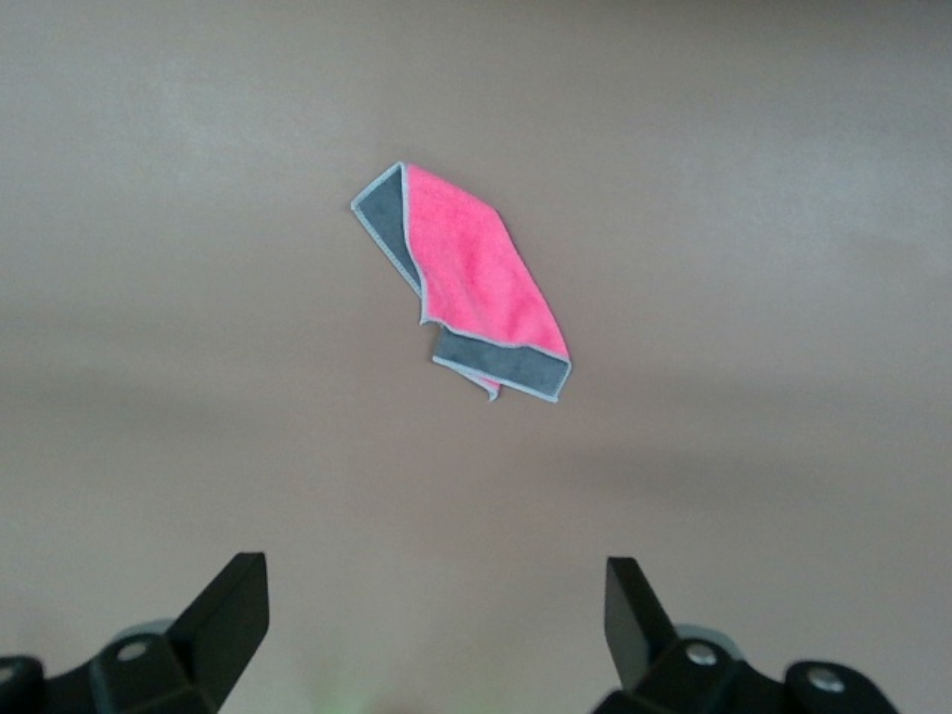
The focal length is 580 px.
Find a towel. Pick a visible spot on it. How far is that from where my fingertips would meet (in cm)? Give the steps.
Where the fingertips would meet: at (441, 568), depth ≈ 16.4 cm
Towel: at (448, 241), depth ≈ 55.7 cm
Ahead = object depth - fingertip depth = 55.7 - 16.4 = 39.3 cm
Right of the fingertips ≈ -1.9 cm
Down from the fingertips ≈ -17.3 cm
Distance = sqrt(ahead^2 + right^2 + down^2) = sqrt(39.3^2 + (-1.9)^2 + (-17.3)^2) = 43.0 cm
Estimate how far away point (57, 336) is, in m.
0.577
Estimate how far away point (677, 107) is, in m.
0.535
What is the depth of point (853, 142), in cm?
54.3
